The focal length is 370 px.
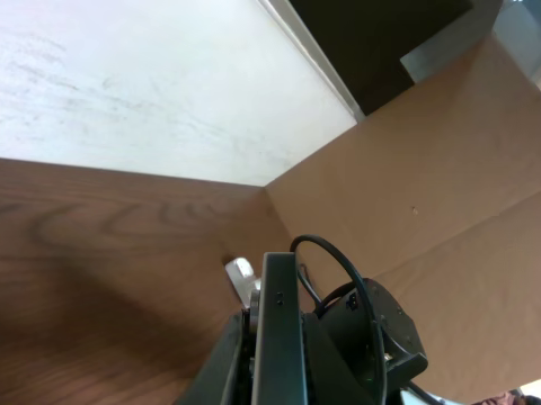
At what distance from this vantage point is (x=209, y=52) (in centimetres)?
47.2

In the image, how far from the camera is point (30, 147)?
0.475 metres

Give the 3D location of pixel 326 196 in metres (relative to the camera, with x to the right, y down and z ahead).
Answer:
(0.172, -0.019, 1.119)

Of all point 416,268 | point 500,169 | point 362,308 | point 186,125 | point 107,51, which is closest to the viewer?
point 362,308

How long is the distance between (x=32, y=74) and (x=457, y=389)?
3.652ft

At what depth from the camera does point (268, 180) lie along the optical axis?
1174mm

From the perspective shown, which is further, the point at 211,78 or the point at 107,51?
the point at 211,78

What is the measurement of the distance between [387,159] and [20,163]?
86.2cm

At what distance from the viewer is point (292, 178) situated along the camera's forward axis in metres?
1.172

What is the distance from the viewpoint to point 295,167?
1.168 meters

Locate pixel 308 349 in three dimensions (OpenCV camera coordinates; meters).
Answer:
(0.008, 0.030, 0.073)

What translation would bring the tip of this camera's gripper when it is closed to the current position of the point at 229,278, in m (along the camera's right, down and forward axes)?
(-0.085, 0.120, 0.652)

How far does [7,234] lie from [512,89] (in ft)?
3.504

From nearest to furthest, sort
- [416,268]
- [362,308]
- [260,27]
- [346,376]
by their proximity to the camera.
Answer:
1. [346,376]
2. [362,308]
3. [260,27]
4. [416,268]

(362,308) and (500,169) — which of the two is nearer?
(362,308)

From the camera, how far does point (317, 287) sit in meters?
1.120

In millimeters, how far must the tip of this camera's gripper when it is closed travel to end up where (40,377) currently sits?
378

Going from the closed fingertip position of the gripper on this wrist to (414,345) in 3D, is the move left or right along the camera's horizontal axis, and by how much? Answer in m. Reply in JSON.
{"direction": "right", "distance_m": 0.099}

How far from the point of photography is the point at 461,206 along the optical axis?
95.1 cm

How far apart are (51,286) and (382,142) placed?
88.5 cm

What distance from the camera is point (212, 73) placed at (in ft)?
1.691

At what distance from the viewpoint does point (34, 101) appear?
40.7 cm

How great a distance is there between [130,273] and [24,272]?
146 millimetres

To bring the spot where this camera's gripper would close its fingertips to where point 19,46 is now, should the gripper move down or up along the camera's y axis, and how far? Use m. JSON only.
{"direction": "up", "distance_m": 0.176}

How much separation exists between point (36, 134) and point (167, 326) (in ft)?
1.011

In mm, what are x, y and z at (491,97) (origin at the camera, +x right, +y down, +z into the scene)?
(570, -271, 911)

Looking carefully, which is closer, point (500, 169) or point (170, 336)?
point (170, 336)
